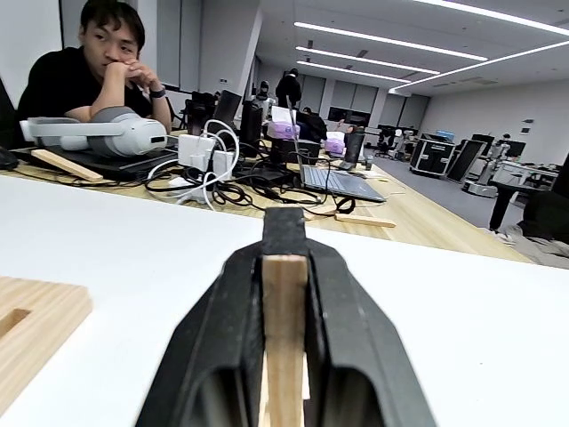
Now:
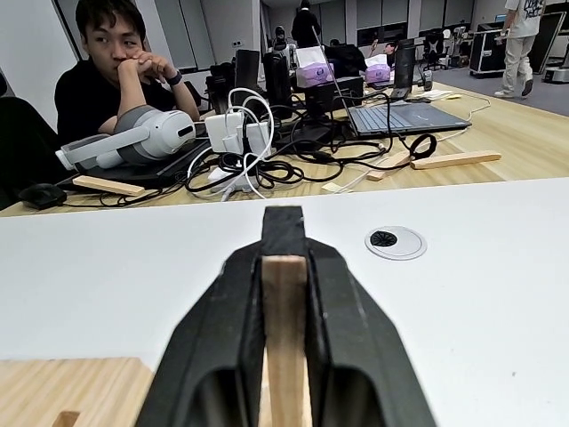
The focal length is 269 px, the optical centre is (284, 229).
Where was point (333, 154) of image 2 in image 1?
[281, 194]
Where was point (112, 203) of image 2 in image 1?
[66, 181]
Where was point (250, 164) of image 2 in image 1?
[209, 181]
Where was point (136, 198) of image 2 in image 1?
[92, 183]
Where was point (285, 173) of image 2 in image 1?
[238, 196]
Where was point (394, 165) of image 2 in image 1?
[322, 212]
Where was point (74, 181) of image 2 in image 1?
[32, 152]
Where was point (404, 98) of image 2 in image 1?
[348, 170]
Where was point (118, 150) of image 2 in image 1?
[87, 137]
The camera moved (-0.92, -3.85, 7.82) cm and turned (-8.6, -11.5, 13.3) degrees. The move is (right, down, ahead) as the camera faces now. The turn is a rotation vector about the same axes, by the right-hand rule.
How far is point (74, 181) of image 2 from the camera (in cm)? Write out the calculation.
Same point in image 1: (32, 152)
Lens distortion: small
Without the rotation = (32, 152) rotated by (8.6, 11.5, -13.3) degrees = (98, 171)
Parallax in x = 98 - 74 = 24 px
Pixels from centre = 98 - 284 = -186 px
Depth = (focal length * move right - pixels from centre * move ahead) / parallax = (269 * (-0.92) - (-186) * 7.82) / 24 = (-247.48 - (-1454.52)) / 24 = 1207.04 / 24 = 50.3 cm
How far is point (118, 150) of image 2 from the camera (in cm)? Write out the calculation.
Same point in image 1: (87, 137)
Lens distortion: small
Without the rotation = (87, 137) rotated by (8.6, 11.5, -13.3) degrees = (135, 144)
Parallax in x = 135 - 118 = 17 px
Pixels from centre = 135 - 284 = -149 px
Depth = (focal length * move right - pixels from centre * move ahead) / parallax = (269 * (-0.92) - (-149) * 7.82) / 17 = (-247.48 - (-1165.18)) / 17 = 917.7 / 17 = 54.0 cm
